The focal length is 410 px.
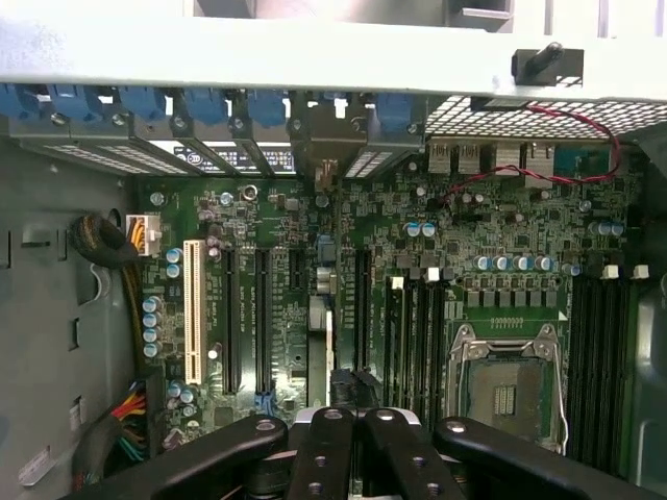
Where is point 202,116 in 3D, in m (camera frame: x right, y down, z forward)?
(-0.042, -0.045, 0.133)

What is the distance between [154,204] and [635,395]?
1.101 ft

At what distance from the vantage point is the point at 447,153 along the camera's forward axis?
0.240 meters

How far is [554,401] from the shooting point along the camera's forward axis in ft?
0.887

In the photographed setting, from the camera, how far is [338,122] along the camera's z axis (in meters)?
0.140

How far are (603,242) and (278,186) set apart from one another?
0.214m

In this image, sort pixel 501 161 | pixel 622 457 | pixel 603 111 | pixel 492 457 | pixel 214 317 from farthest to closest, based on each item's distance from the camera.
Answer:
pixel 622 457
pixel 214 317
pixel 501 161
pixel 603 111
pixel 492 457

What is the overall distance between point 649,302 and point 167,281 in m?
0.309

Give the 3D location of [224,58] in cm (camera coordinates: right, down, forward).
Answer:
(-2.7, -4.8, 10.1)

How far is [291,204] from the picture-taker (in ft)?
0.827

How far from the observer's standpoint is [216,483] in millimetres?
87

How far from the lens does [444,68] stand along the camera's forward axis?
10.5 cm

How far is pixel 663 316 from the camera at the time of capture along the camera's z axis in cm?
25.8

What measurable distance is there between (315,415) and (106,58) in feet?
0.341

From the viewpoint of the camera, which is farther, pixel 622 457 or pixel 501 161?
pixel 622 457

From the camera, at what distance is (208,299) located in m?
0.252

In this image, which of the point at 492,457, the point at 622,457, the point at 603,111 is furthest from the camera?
the point at 622,457

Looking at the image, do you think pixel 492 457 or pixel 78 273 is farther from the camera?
pixel 78 273

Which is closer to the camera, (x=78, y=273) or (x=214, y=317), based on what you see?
(x=78, y=273)

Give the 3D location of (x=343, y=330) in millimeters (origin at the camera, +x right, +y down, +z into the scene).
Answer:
(7, 48, 258)

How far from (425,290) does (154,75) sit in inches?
7.82

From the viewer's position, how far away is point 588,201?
262mm

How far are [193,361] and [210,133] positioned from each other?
0.150m
